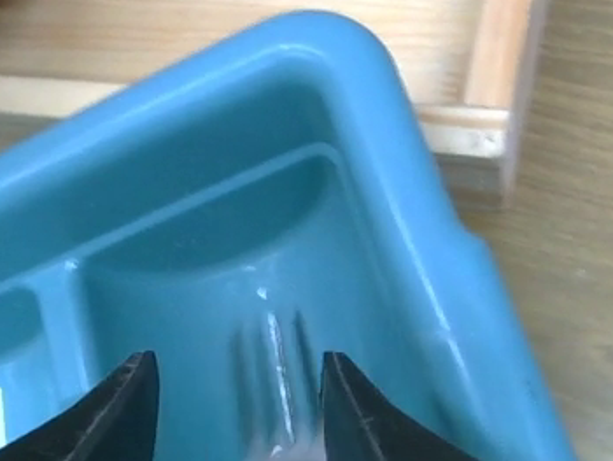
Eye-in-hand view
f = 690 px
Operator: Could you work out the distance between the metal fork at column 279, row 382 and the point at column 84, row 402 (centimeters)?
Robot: around 14.6 cm
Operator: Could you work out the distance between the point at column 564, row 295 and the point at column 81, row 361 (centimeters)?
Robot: around 17.0 cm
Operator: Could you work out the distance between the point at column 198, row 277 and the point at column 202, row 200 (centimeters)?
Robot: around 4.1 cm
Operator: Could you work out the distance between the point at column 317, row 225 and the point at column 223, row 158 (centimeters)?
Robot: around 4.6 cm
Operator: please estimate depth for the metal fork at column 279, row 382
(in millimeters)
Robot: around 250 mm
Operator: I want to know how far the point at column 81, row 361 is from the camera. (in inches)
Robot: around 9.2 in
